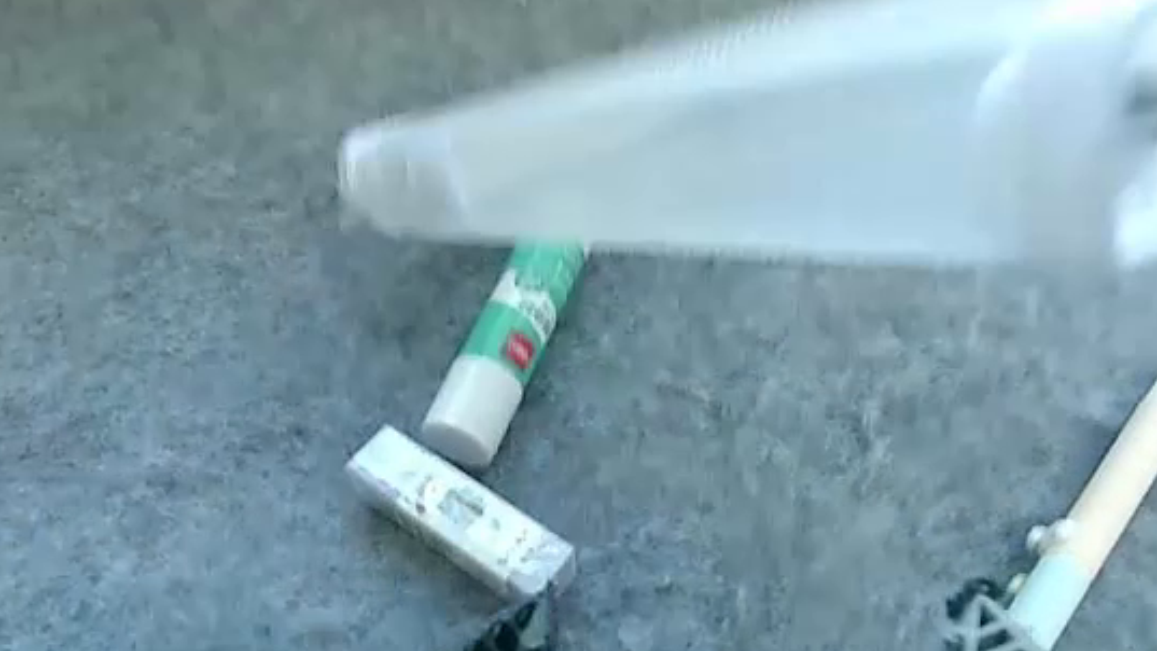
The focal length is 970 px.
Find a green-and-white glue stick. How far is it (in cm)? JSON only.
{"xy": [503, 352], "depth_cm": 25.8}
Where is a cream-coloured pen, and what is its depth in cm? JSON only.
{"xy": [1102, 505], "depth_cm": 23.9}
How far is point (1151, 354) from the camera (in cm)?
26.9
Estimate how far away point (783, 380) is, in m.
0.27
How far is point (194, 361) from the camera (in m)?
0.28
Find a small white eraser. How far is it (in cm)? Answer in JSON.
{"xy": [459, 511], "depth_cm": 24.0}
